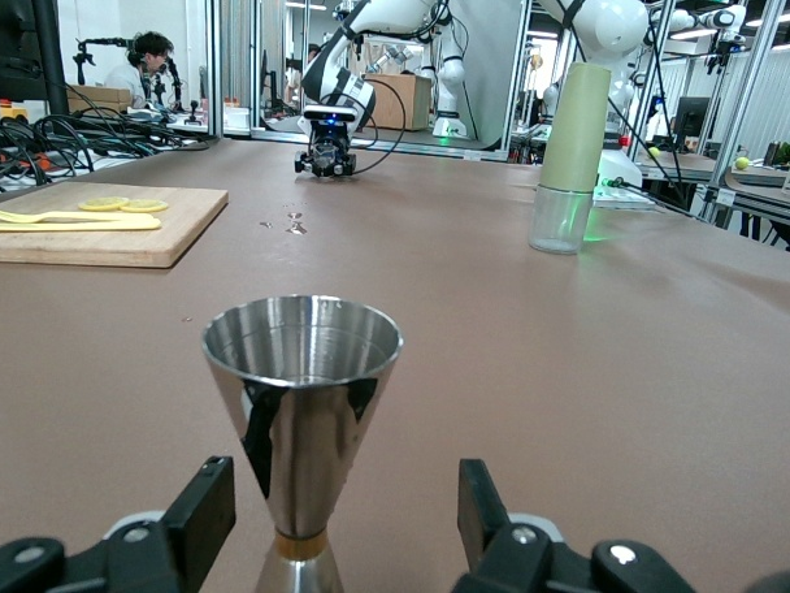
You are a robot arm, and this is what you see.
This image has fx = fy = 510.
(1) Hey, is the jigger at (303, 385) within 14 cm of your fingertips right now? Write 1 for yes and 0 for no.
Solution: 1
